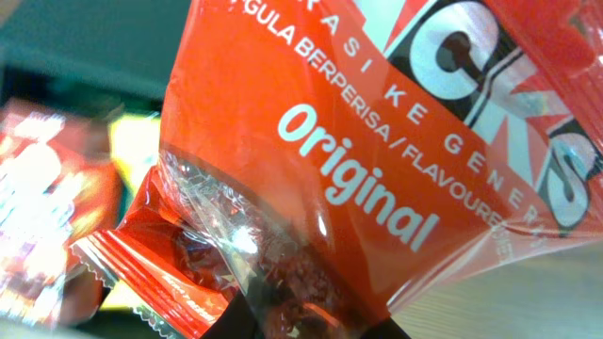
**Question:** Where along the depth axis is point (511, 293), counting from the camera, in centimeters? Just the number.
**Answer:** 25.9

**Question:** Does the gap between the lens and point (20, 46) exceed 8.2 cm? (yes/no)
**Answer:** yes

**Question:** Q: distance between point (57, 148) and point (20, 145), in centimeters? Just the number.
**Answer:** 2.6

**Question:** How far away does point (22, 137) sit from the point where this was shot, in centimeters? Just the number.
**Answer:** 19.1

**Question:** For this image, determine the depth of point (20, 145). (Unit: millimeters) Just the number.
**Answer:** 191

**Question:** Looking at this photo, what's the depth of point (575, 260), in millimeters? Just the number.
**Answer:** 251

